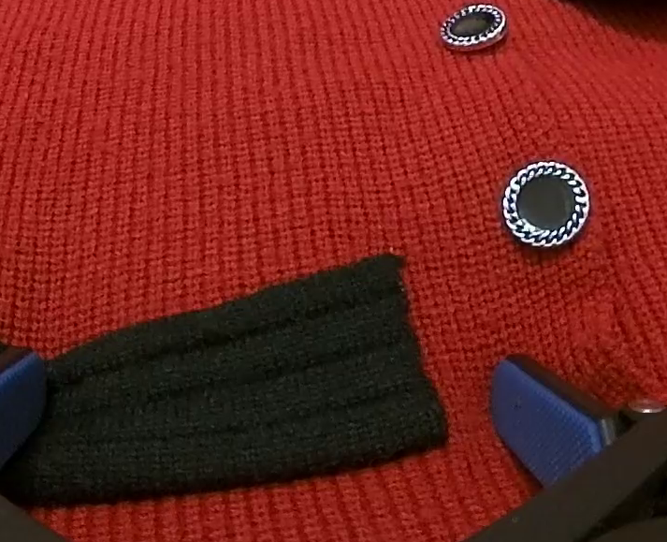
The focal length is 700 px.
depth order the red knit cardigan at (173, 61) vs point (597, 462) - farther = The red knit cardigan at (173, 61).
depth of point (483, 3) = 226 mm.
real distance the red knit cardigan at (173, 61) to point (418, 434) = 134 mm.
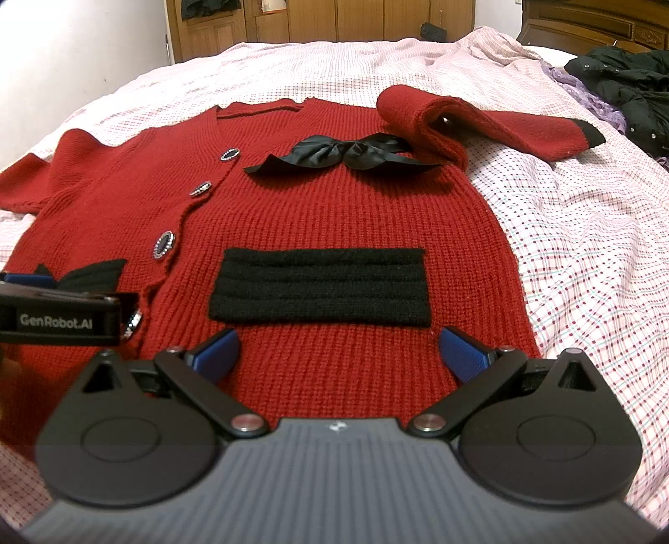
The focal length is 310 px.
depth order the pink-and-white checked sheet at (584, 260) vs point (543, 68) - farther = Point (543, 68).
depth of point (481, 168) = 226 mm.
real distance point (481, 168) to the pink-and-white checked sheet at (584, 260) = 113 mm.
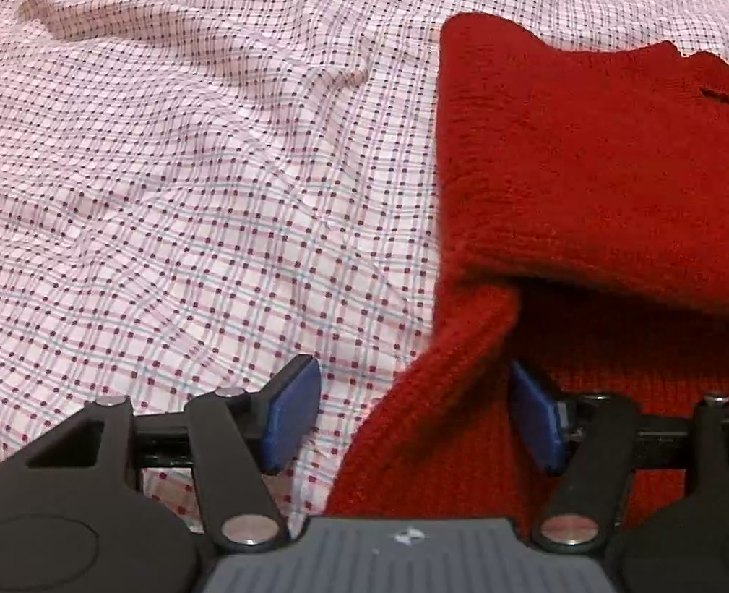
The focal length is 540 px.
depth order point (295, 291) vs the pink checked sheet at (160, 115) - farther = The pink checked sheet at (160, 115).
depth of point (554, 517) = 65 mm.
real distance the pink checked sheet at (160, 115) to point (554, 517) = 241 mm.
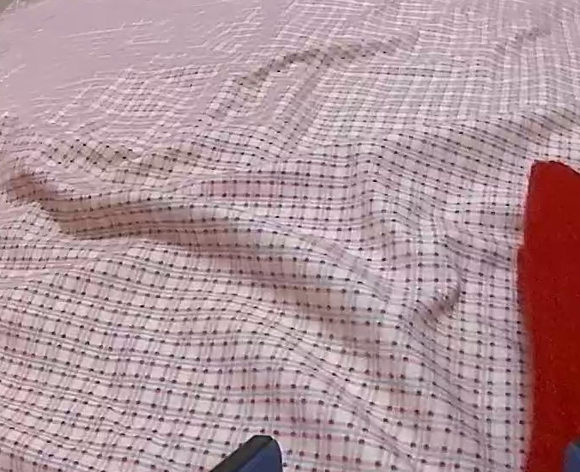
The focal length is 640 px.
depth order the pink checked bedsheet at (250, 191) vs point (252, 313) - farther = The pink checked bedsheet at (250, 191).
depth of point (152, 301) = 313 mm.
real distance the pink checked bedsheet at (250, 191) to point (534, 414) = 196 mm.
